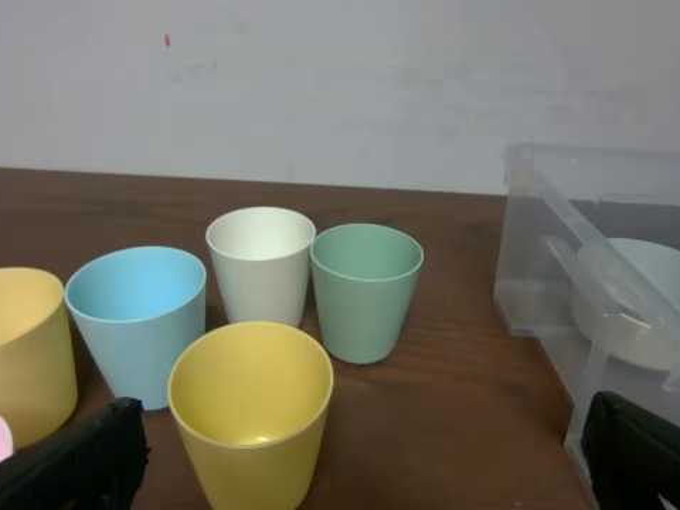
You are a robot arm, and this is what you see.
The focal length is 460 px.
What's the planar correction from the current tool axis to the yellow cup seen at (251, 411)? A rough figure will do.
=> Left by 6 centimeters; down by 13 centimeters
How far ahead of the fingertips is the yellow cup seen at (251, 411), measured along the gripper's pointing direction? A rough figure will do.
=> 13 centimeters
